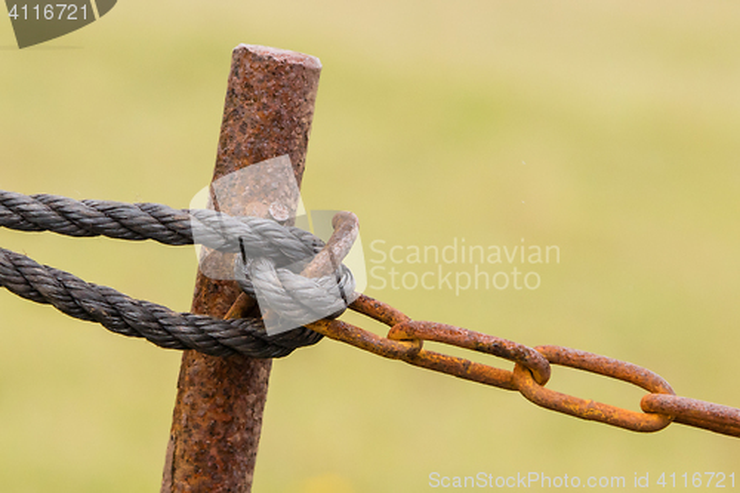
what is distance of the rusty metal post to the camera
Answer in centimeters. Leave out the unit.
27.5
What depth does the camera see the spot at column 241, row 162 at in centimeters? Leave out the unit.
27.1
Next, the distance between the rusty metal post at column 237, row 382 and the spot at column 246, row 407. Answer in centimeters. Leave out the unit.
0.9
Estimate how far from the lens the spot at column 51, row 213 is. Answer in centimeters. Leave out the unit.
26.6
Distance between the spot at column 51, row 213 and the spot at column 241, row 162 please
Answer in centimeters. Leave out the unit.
6.0
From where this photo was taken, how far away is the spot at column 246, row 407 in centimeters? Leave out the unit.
27.8
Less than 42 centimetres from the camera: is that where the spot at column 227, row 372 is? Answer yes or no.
Yes
